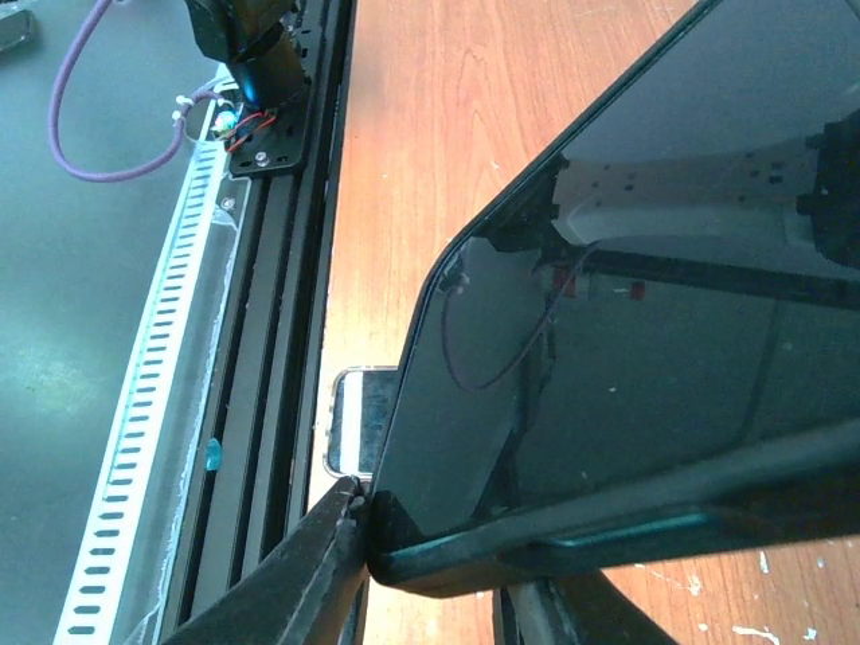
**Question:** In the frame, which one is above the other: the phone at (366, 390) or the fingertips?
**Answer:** The phone at (366, 390)

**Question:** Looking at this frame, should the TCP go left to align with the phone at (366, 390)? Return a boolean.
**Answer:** True

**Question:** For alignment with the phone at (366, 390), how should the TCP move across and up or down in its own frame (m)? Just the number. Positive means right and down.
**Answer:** -0.047, 0.132

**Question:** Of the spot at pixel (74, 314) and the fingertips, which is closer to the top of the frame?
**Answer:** The spot at pixel (74, 314)

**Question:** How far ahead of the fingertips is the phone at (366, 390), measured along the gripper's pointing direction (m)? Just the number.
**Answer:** 0.220

